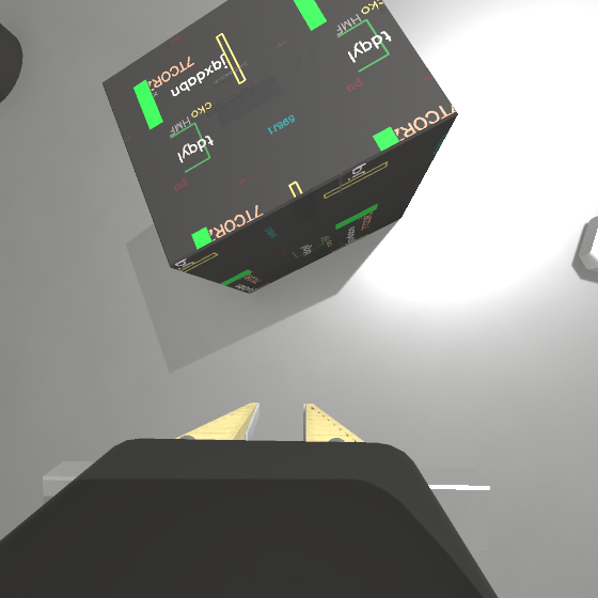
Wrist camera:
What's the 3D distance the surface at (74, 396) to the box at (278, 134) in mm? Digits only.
233
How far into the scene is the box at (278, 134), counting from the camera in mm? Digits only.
90
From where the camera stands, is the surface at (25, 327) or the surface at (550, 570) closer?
surface at (550, 570)
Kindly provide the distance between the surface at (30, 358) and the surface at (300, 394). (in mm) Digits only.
221
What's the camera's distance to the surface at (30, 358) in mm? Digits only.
199
